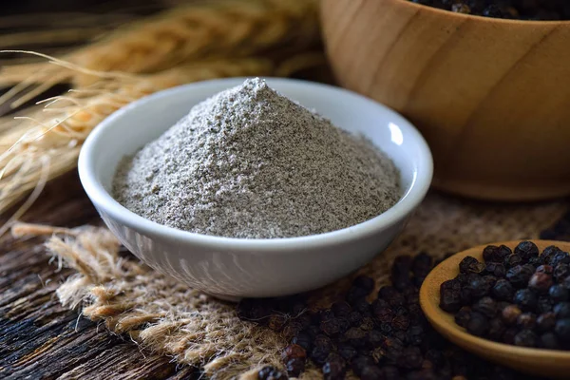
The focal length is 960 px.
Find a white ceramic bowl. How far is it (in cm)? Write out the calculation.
Location: (253, 255)
Opposite edges: (87, 195), (424, 195)
Apparent size = 424 - 87 = 337 px
Physical size ≈ 8.7 cm
Distance = focal length * physical size / apparent size = 960 * 8.7 / 337 = 24.8 cm
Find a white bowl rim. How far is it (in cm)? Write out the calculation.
Location: (257, 244)
Opposite edges: (81, 179), (428, 184)
Apparent size = sqrt((428 - 81)^2 + (184 - 179)^2) = 347 px
Physical size ≈ 8.9 cm
Distance = focal length * physical size / apparent size = 960 * 8.9 / 347 = 24.6 cm
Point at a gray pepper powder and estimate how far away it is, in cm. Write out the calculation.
Location: (256, 169)
Opposite edges: (119, 169), (398, 175)
Apparent size = sqrt((398 - 119)^2 + (175 - 169)^2) = 279 px
Physical size ≈ 7.5 cm
Distance = focal length * physical size / apparent size = 960 * 7.5 / 279 = 25.8 cm
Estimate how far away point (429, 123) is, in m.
0.296
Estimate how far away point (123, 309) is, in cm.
26.2
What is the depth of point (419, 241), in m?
0.295
